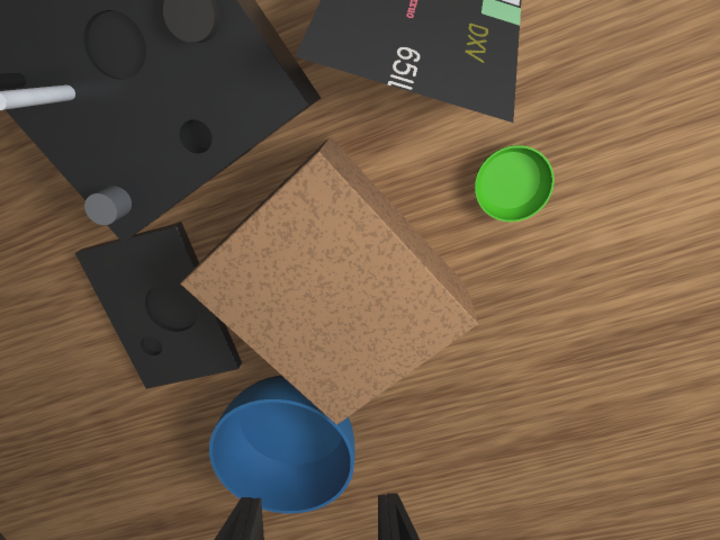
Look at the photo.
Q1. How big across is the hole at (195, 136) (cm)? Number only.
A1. 1.9

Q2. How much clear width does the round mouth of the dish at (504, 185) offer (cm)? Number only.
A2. 4.8

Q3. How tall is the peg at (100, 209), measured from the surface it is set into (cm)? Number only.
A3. 1.8

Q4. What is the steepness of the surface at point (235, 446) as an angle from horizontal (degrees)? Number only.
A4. 72

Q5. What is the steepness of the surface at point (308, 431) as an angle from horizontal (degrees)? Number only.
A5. 0

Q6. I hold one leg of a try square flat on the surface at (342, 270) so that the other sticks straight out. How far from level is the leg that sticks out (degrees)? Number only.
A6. 90

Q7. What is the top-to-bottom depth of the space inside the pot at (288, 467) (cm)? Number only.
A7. 4.3

